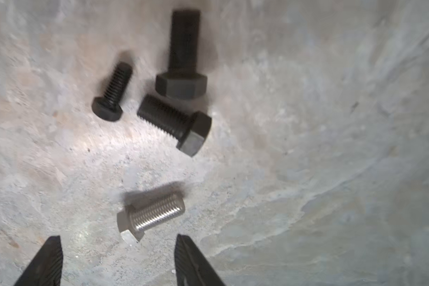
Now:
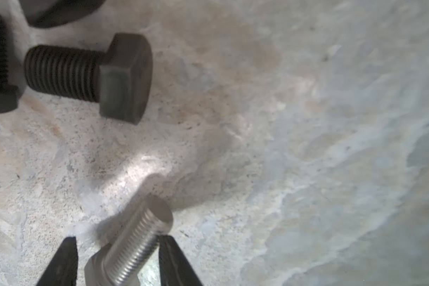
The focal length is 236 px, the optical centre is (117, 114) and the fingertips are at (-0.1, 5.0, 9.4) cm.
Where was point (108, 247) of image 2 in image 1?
[134, 208]
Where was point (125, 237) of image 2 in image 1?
[152, 205]
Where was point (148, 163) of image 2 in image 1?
[176, 170]
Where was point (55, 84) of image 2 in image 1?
[156, 122]
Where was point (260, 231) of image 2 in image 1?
[221, 221]
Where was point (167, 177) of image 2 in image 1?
[183, 180]
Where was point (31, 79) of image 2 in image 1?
[142, 114]
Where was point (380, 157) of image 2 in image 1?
[291, 203]
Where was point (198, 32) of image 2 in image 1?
[234, 119]
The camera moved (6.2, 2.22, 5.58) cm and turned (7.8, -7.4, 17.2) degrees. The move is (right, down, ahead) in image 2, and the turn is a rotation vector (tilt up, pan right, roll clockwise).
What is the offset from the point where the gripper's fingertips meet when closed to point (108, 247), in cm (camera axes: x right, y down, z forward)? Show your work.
Same point in image 1: (134, 208)
Lens distortion: small
With the camera's turn undone = (134, 208) rotated by (-7.8, 7.4, -17.2) degrees = (202, 235)
Parallax in x = 202 − 108 = 94 px
Pixels from centre = 202 − 117 = 85 px
Depth = (focal length × move right − pixels from centre × move ahead) / parallax = (236 × 6.2 − 85 × 5.58) / 94 = (1463.2 − 474.3) / 94 = 988.9 / 94 = 10.5 cm
Right of the camera ≈ -0.4 cm
Down from the camera ≈ 5.5 cm
From the fingertips = (right, down, depth) − fingertips = (-0.4, 5.5, 10.5) − (-0.1, 5.0, 9.4) = (-0.3, 0.5, 1.1) cm
Between the fingers? maybe
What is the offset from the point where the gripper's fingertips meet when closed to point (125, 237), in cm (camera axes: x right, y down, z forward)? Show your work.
Same point in image 1: (152, 205)
Lens distortion: small
With the camera's turn undone = (152, 205) rotated by (-7.8, 7.4, -17.2) degrees = (220, 227)
Parallax in x = 220 − 125 = 95 px
Pixels from centre = 220 − 117 = 103 px
Depth = (focal length × move right − pixels from centre × move ahead) / parallax = (236 × 6.2 − 103 × 5.58) / 95 = (1463.2 − 574.74) / 95 = 888.46 / 95 = 9.4 cm
Right of the camera ≈ 0.3 cm
Down from the camera ≈ 4.5 cm
From the fingertips = (right, down, depth) − fingertips = (0.3, 4.5, 9.4) − (-0.1, 5.0, 9.4) = (0.4, -0.5, 0.0) cm
Between the fingers? yes
